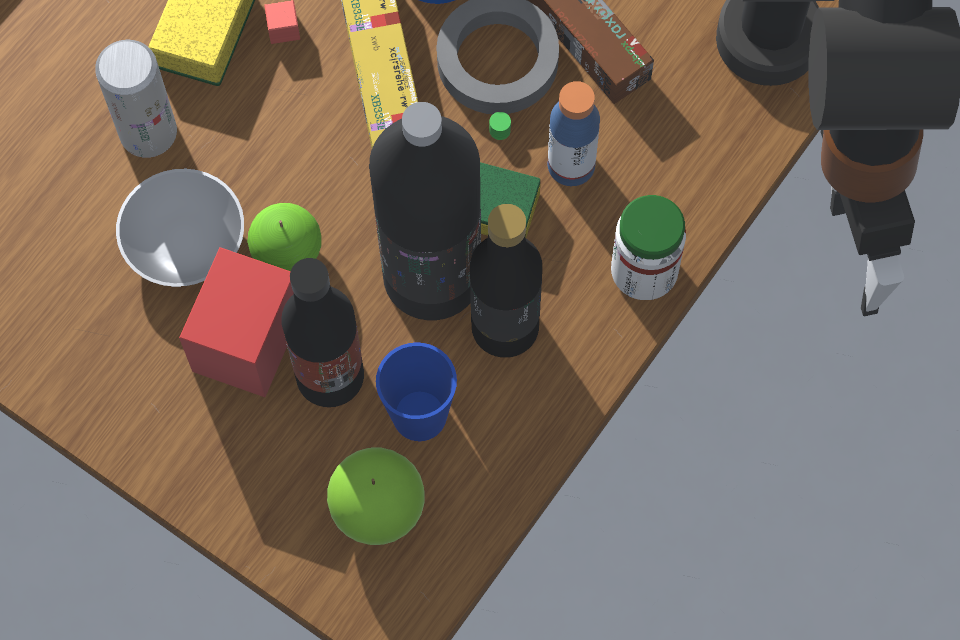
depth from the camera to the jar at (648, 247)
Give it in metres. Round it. 1.8 metres from the camera.
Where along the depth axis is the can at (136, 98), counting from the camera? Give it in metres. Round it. I'd estimate 1.8 metres.
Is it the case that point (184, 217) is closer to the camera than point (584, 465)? yes
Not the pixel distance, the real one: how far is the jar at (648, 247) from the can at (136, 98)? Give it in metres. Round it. 0.5 metres
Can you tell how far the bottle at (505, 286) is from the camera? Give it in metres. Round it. Depth: 1.7 metres.
